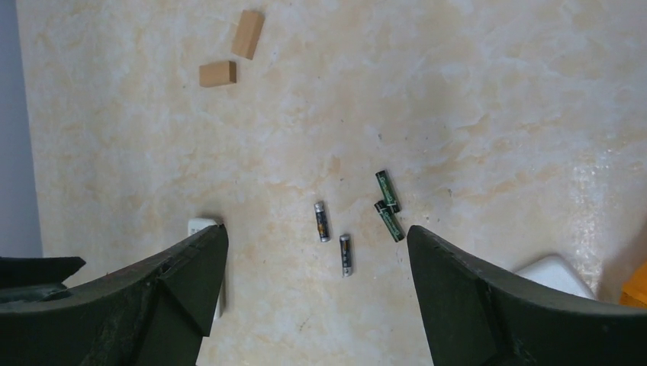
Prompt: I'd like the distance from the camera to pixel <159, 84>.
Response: Roughly 0.469 meters.

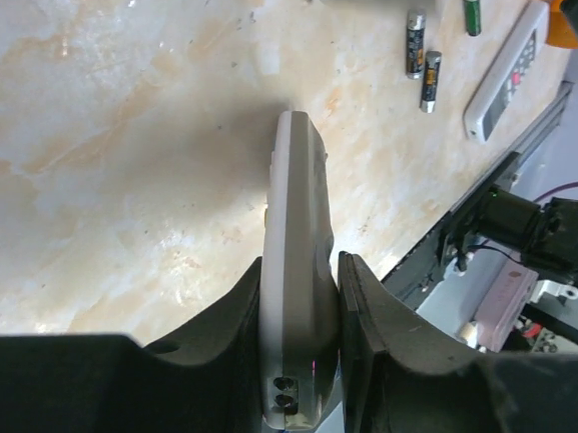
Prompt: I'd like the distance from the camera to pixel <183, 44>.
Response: Roughly 0.153 meters.

